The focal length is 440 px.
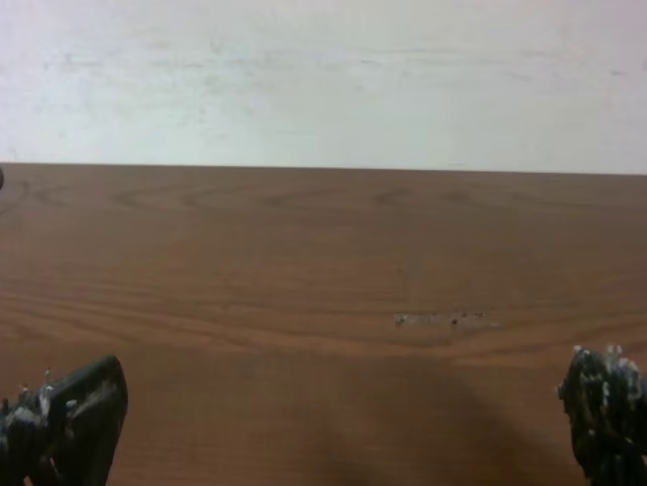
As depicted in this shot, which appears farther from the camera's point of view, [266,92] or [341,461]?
[266,92]

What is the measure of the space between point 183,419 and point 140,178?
415 mm

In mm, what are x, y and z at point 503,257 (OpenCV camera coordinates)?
(178, 14, 426)

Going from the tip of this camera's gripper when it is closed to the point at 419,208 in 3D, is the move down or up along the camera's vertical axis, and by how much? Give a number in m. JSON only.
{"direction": "up", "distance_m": 0.075}

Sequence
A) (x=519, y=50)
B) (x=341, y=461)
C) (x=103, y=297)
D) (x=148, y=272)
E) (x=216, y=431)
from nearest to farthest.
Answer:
(x=341, y=461) → (x=216, y=431) → (x=103, y=297) → (x=148, y=272) → (x=519, y=50)

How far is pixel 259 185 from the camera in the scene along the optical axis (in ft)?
1.91

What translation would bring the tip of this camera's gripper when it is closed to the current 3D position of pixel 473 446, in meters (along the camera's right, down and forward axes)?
(0.088, 0.088, 0.166)

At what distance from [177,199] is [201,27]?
215 millimetres

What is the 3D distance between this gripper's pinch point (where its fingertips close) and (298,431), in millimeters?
200

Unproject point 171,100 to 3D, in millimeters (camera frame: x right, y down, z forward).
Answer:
(-205, -193, 597)

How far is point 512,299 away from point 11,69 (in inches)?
27.18

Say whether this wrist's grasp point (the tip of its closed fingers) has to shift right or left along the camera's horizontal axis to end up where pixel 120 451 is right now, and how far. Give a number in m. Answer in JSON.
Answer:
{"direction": "left", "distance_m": 0.126}

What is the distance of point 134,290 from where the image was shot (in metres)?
0.40

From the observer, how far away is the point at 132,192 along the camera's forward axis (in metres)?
0.58

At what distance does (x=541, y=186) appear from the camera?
555 mm

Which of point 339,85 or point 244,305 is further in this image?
point 339,85

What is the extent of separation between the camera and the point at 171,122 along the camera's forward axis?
0.61 m

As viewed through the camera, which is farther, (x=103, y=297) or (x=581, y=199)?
(x=581, y=199)

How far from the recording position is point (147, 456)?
26.5 cm

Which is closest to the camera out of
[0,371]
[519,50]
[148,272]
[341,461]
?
[341,461]

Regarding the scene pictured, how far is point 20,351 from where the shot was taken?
13.45 inches

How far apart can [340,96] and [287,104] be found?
0.233 ft

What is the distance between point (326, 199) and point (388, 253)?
136 millimetres

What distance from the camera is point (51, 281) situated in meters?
0.42

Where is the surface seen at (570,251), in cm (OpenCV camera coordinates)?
(24.9, 0.9, 43.1)

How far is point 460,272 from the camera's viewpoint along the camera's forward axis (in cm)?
40.9

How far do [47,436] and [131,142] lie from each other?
634 mm
